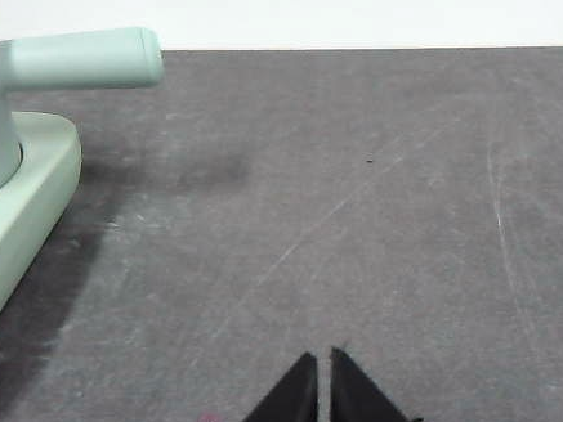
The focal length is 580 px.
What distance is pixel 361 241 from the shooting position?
1.179 feet

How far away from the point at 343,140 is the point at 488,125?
0.438 feet

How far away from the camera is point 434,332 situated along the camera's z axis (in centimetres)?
28.9

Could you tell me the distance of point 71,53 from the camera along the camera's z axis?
312mm

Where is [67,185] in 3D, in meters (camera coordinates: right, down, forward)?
(-0.126, -0.015, 0.356)

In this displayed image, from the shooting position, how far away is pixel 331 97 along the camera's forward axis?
1.869 ft

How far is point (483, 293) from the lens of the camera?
1.028ft

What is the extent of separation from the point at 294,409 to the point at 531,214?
0.332m

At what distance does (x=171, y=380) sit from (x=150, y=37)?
180mm

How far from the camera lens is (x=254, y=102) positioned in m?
0.559

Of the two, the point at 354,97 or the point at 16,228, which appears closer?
the point at 16,228

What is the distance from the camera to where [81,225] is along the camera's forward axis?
38.3 centimetres

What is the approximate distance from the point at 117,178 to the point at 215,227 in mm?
102

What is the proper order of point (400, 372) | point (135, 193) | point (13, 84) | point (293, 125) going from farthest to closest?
point (293, 125) → point (135, 193) → point (13, 84) → point (400, 372)

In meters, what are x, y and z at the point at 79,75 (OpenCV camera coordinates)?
(-0.105, -0.071, 0.315)

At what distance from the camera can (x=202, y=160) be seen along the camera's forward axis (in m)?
0.460

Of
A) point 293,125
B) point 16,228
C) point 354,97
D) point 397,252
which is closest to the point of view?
point 16,228

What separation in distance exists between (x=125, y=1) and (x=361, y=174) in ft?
1.293

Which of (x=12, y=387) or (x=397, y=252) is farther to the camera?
(x=397, y=252)

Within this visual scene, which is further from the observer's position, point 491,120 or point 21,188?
point 491,120

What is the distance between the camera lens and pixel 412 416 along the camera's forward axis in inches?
9.73

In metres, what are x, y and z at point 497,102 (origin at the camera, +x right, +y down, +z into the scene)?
(0.207, -0.105, 0.549)

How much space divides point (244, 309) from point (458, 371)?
114 millimetres
